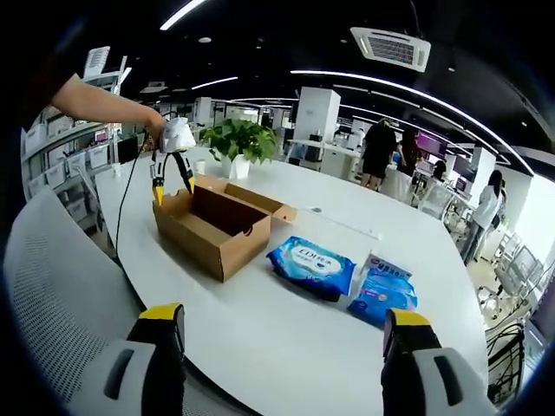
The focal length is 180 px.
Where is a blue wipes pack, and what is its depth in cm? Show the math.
Position in the image: (323, 272)
Edges: (272, 250), (350, 285)
Span in pixels = sqrt((350 - 272)^2 + (285 - 250)^2) = 85 px
Physical span: about 16.8 cm
Distance from the camera = focal length * physical span / span in pixels = 180 * 16.8 / 85 = 35.6 cm
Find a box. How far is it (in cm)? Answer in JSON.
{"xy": [220, 230], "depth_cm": 47.9}
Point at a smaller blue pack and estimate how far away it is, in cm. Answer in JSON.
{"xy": [384, 290], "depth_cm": 28.5}
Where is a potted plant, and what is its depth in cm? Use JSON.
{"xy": [241, 142], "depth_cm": 74.7}
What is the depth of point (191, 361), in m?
0.184
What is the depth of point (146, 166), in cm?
98.9
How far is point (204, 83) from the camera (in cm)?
425.7
